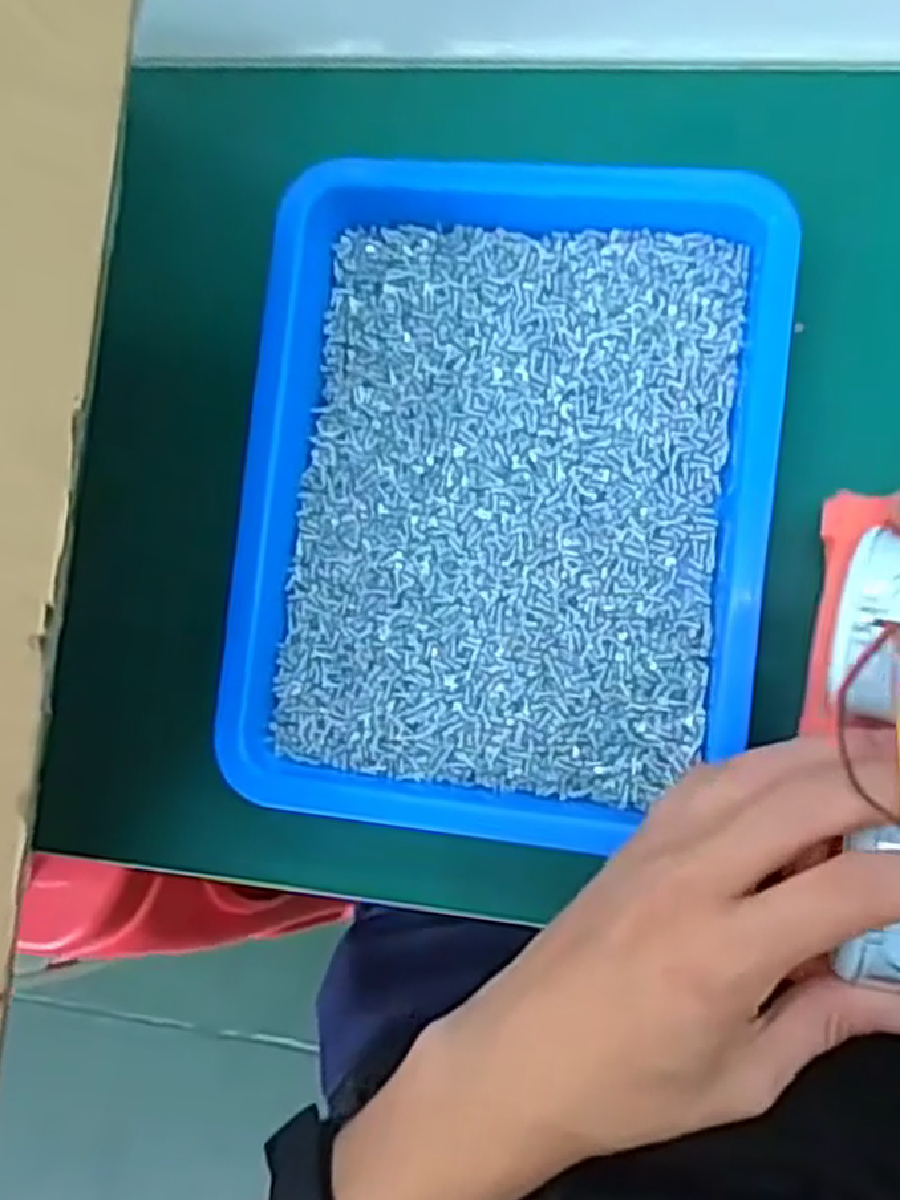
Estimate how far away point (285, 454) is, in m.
0.33
